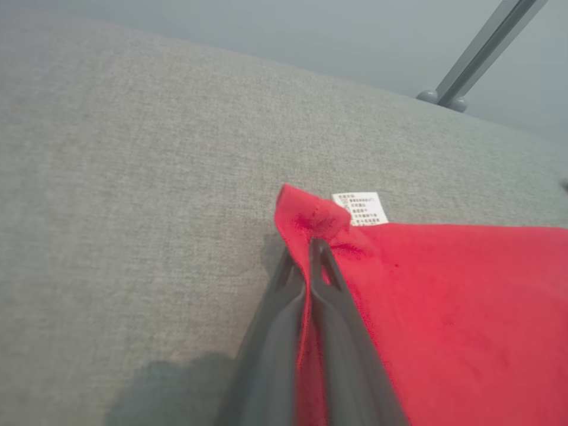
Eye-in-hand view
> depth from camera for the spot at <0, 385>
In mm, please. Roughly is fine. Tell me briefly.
76 millimetres.
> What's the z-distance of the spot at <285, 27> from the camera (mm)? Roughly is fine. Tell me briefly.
Close to 437 millimetres.
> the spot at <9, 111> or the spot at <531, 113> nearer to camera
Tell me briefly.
The spot at <9, 111> is nearer the lens.
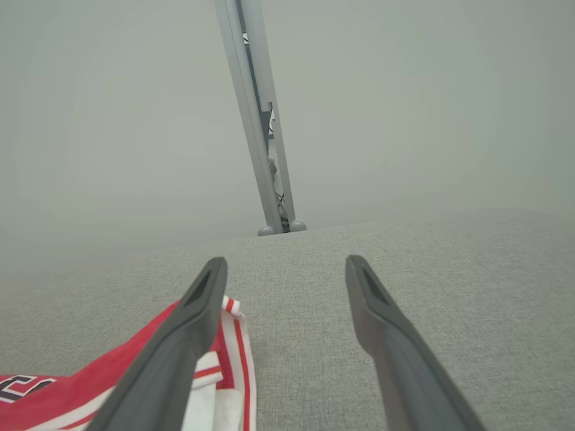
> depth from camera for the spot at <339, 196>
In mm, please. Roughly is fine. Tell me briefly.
674 millimetres.
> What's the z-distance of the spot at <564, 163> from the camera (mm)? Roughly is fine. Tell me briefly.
Close to 617 millimetres.
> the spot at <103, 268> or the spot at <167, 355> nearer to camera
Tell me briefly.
The spot at <167, 355> is nearer the lens.
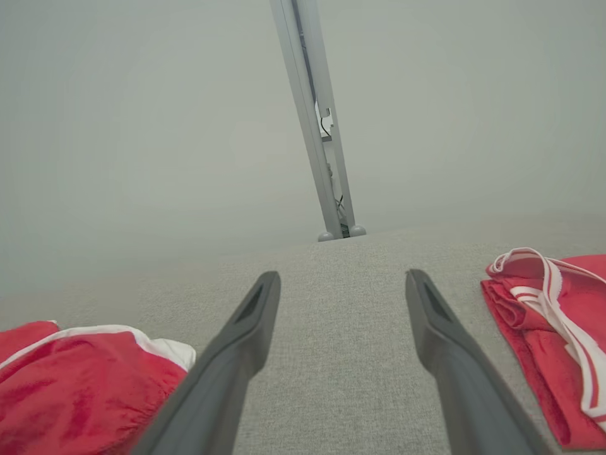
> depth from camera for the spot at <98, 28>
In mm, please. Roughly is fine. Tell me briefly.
614 millimetres.
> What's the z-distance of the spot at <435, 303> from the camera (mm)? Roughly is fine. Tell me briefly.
Close to 86 millimetres.
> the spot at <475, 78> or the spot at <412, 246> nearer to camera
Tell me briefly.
The spot at <412, 246> is nearer the lens.
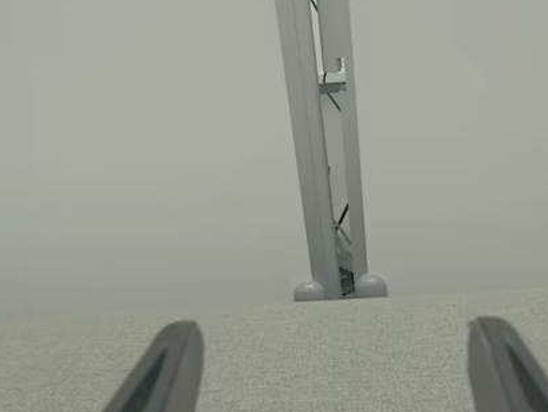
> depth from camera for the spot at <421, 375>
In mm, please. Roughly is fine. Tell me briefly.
393 millimetres.
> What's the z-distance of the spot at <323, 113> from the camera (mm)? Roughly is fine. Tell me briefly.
Close to 755 millimetres.
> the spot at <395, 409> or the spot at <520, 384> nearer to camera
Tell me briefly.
The spot at <520, 384> is nearer the lens.
